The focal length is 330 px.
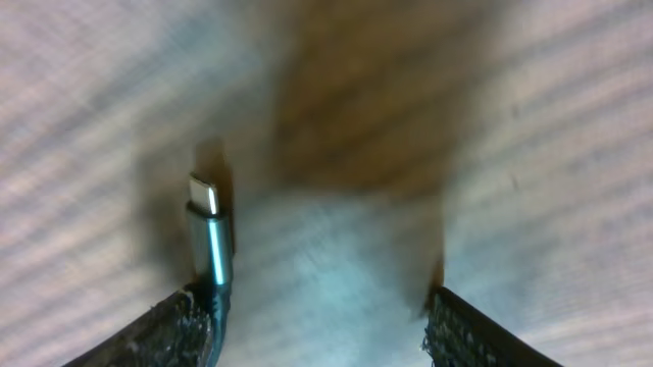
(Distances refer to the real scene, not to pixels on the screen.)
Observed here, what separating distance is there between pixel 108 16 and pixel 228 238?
5.6cm

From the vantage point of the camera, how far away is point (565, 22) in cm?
6.7

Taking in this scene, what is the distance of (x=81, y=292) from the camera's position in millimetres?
99

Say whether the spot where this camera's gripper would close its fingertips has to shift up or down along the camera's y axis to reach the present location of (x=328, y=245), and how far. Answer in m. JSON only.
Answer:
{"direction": "up", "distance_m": 0.017}

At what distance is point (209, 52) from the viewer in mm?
69

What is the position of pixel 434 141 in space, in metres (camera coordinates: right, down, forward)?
(0.026, -0.010, 0.078)

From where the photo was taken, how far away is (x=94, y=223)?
0.088 metres

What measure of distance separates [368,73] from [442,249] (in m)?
0.052

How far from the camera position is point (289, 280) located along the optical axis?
0.096m

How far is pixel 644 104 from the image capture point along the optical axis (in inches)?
2.91

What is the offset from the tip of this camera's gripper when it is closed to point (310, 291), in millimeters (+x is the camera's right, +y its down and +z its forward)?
(-4, -2, 3)

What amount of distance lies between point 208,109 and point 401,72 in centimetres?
4.3

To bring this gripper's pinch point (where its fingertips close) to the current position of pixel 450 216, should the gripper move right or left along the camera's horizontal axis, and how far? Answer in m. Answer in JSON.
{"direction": "right", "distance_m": 0.034}

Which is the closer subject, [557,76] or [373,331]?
[557,76]

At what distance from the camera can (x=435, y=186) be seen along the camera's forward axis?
8.3cm

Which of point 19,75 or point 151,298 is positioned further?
point 151,298

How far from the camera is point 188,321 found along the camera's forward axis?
7.8 centimetres

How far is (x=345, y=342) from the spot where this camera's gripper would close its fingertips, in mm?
23

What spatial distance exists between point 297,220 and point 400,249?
30 mm

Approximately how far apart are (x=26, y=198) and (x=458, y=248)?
11.5 centimetres

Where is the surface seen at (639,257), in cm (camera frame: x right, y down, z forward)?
(8.9, 2.1, 9.3)

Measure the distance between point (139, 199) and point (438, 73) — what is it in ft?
0.257

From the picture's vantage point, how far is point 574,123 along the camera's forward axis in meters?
0.076

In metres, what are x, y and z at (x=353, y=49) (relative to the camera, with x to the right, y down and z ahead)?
(0.006, -0.028, 0.069)

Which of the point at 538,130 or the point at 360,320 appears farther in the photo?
the point at 360,320
